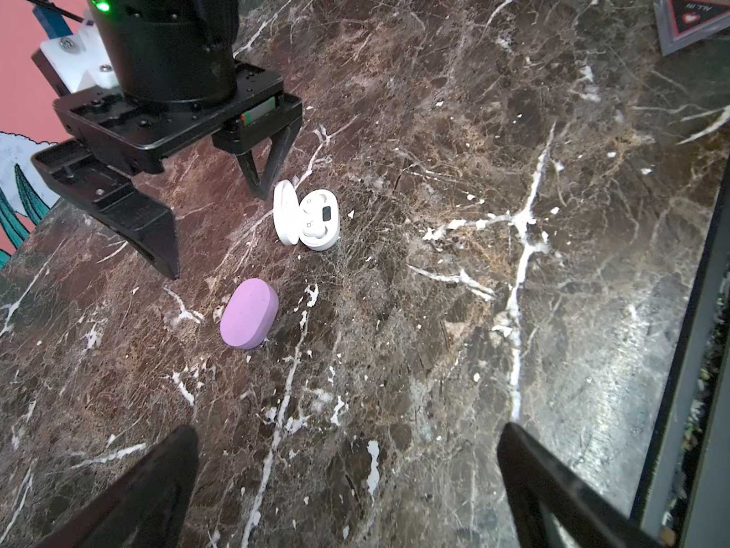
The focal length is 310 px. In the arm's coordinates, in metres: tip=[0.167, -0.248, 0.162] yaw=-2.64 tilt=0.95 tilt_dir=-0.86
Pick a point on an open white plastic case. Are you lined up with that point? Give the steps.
Open white plastic case: pixel (313, 220)
Spot straight below the gripper: (399, 432)
Error right in the picture ≈ -0.063 m
Error up in the picture ≈ 0.169 m
Picture right, in the arm's axes = (cos(yaw), sin(yaw)) = (cos(-2.64), sin(-2.64)) = (-0.877, -0.481)
Picture up, in the arm's axes = (-sin(yaw), cos(yaw)) = (0.481, -0.877)
Move = error right × picture right + error up × picture up = -0.063 × (-0.877, -0.481) + 0.169 × (0.481, -0.877) = (0.137, -0.118) m
Goal = tip + move = (0.167, -0.248) + (0.137, -0.118) = (0.304, -0.366) m
Distance to move = √(0.137² + (-0.118)²) = 0.181 m
Lined up (within 0.02 m)? 0.181 ≥ 0.02, so no
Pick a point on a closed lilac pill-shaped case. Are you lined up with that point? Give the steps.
Closed lilac pill-shaped case: pixel (249, 313)
Spot straight below the gripper: (399, 432)
Error right in the picture ≈ -0.119 m
Error up in the picture ≈ 0.088 m
Picture right, in the arm's axes = (cos(yaw), sin(yaw)) = (cos(-2.64), sin(-2.64)) = (-0.877, -0.481)
Picture up, in the arm's axes = (-sin(yaw), cos(yaw)) = (0.481, -0.877)
Move = error right × picture right + error up × picture up = -0.119 × (-0.877, -0.481) + 0.088 × (0.481, -0.877) = (0.147, -0.020) m
Goal = tip + move = (0.167, -0.248) + (0.147, -0.020) = (0.314, -0.268) m
Distance to move = √(0.147² + (-0.020)²) = 0.148 m
Lined up (within 0.02 m)? 0.148 ≥ 0.02, so no
